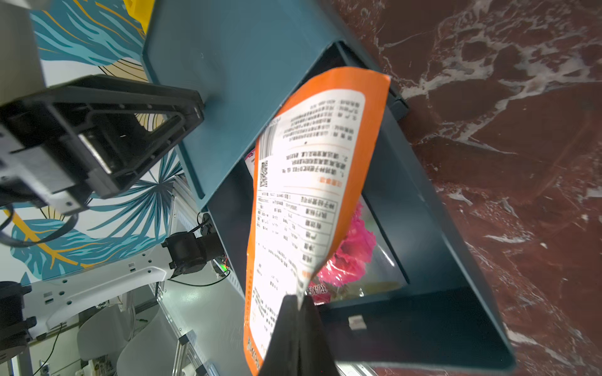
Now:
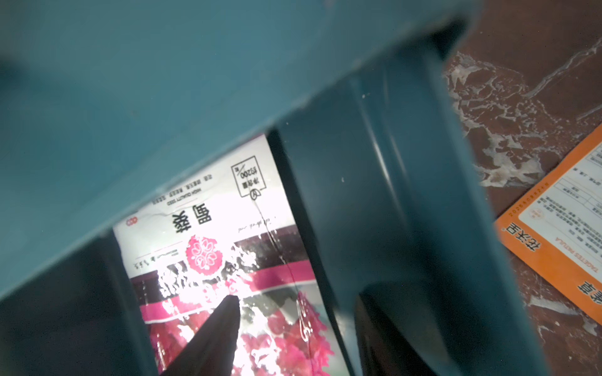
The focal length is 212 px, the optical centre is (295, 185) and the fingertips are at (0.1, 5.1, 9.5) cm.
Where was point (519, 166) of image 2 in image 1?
[556, 70]
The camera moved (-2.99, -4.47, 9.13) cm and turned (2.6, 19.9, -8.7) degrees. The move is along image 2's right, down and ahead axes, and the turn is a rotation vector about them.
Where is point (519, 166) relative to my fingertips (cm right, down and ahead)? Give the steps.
Match in image 1: (556, 70)
Lens distortion: small
Without the rotation = (556, 70) rotated by (-2.6, -19.9, 8.7) degrees = (429, 135)
Disparity in x = 429 - 519 = -90 px
Pixels from centre = 429 - 295 = 134 px
Depth = (focal length * move right - pixels from centre * move ahead) / disparity = (212 * (-2.99) - 134 * 9.13) / (-90) = (-633.88 - 1223.42) / (-90) = -1857.3 / (-90) = 20.6 cm
Right of the camera ~ 21.9 cm
Down from the camera ~ -1.7 cm
From the fingertips = (right, down, depth) - fingertips = (21.9, -1.7, 20.6) - (0.1, 5.1, 9.5) = (21.8, -6.8, 11.1) cm
If I closed now, would that point be between the fingertips? no
